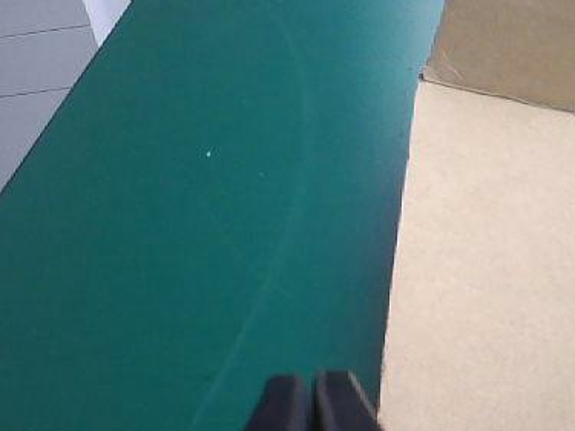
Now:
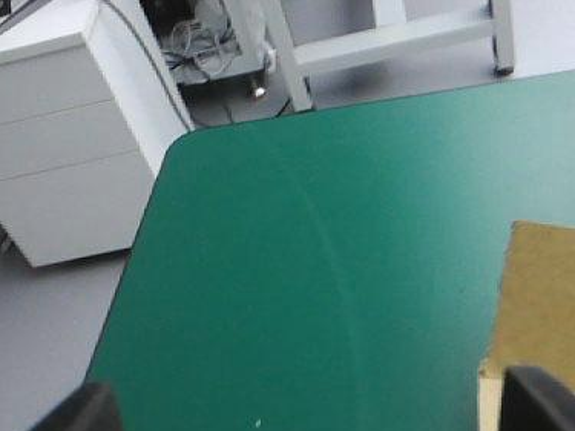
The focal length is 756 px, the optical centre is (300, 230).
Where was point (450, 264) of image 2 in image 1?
[404, 42]
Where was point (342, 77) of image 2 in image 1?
hidden
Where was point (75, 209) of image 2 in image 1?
hidden
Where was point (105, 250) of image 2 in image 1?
hidden
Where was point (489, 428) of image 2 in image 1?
[427, 137]
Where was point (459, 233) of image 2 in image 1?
[415, 24]
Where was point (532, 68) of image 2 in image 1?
hidden
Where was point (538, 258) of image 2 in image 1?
out of view
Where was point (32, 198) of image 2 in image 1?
out of view
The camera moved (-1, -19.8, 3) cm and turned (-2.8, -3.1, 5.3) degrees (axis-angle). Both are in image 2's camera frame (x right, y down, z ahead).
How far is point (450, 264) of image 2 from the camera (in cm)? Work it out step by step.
Match in image 1: (404, 42)
Lens distortion: small
Without the rotation = (404, 42) rotated by (2.8, 3.1, -5.3) degrees = (428, -10)
Shift in y = -10 - 264 = -274 px
Pixels from centre = -10 - 230 = -240 px
Depth = (focal length * move down - pixels from centre * move ahead) / shift = (756 * (-19.8) - (-240) * 3) / (-274) = (-14968.8 - (-720)) / (-274) = -14248.8 / (-274) = 52.0 cm
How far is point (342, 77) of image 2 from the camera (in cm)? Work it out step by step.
Match in image 1: hidden, so can't triangulate
Depth: about 212.5 cm
